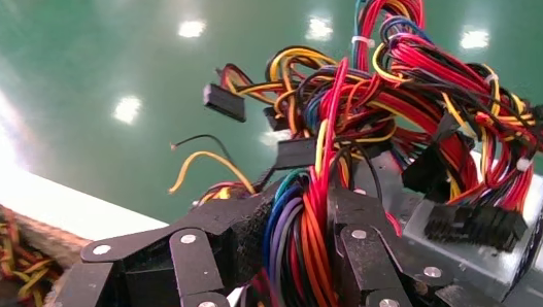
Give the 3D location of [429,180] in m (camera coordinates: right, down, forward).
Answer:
(0.098, 0.017, 0.277)

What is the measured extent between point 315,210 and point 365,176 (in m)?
0.171

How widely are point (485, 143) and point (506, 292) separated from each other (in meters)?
0.086

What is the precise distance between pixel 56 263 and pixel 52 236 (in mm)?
39

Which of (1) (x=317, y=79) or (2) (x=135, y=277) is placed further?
(1) (x=317, y=79)

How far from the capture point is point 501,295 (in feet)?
0.804

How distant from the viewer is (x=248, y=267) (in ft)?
0.445

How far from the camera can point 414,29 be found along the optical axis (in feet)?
0.737

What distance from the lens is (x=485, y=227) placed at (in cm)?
22.6

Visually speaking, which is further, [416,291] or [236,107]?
[236,107]

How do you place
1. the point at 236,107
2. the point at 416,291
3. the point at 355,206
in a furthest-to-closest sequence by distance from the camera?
the point at 236,107 → the point at 355,206 → the point at 416,291

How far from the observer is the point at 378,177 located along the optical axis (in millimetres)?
299

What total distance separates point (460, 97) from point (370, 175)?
97 millimetres

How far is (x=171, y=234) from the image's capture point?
117mm

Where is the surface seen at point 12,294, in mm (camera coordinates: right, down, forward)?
(-229, 125, 395)

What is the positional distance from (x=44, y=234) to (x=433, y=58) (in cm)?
34.4

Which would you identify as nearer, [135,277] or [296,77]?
[135,277]

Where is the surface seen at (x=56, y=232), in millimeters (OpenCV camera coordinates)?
(-184, 68, 385)

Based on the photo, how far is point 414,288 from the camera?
0.316 feet

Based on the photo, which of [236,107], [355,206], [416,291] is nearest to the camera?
[416,291]

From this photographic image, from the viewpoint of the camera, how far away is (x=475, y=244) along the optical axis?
0.822 ft

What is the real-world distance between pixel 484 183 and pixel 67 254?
1.088 ft

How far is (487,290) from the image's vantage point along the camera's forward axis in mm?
249
